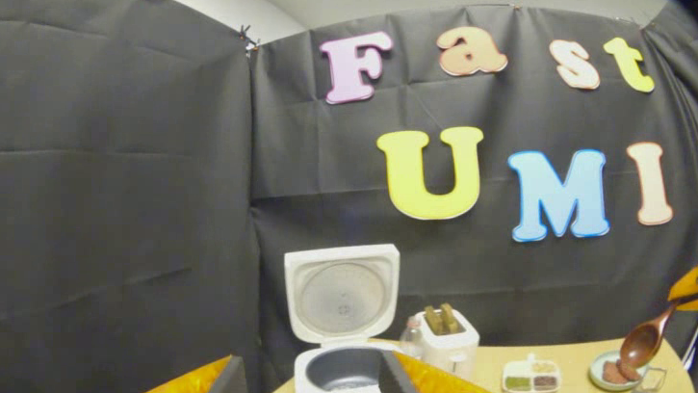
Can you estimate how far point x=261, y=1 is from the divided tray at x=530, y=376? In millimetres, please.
3231 mm.
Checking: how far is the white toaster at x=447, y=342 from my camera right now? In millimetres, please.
635 mm.
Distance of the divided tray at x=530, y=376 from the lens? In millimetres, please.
572 mm.
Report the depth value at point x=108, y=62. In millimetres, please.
641 mm.
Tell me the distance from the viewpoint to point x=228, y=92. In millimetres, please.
1168 mm.
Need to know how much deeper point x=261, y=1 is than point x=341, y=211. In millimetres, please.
1061 mm.
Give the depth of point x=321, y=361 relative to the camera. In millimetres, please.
611 mm.
